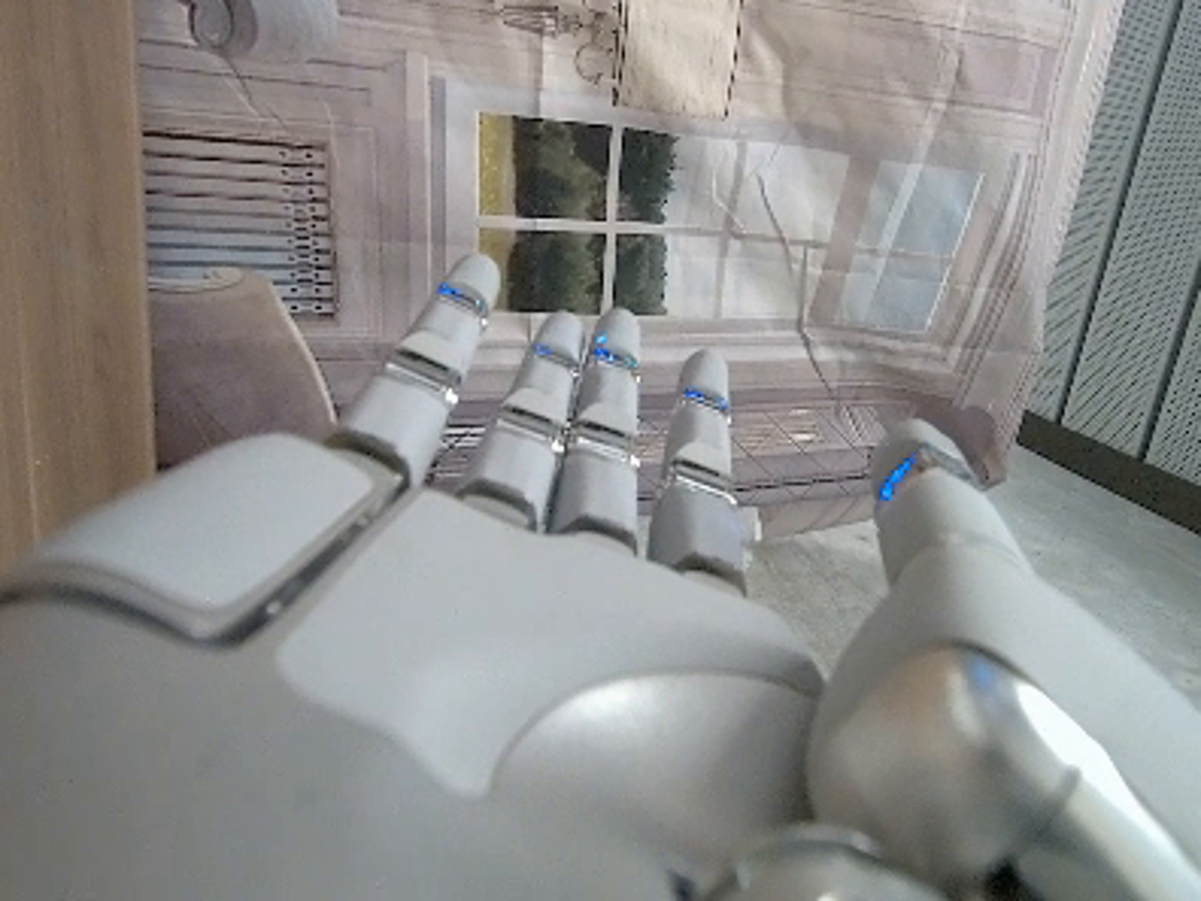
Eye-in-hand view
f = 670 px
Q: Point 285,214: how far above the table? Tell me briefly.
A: Measured up from the table, point 285,214 is at 91 mm.
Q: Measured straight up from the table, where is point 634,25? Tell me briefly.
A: Point 634,25 is 365 mm above the table.
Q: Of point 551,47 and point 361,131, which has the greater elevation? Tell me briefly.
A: The one that's higher is point 551,47.
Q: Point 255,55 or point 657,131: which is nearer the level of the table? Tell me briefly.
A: The one that's lower is point 255,55.
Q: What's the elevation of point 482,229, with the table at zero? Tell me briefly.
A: Measured up from the table, point 482,229 is at 251 mm.
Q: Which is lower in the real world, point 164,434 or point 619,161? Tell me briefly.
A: The one that's lower is point 164,434.
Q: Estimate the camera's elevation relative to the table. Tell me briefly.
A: The lens's height over the table is 216 mm.
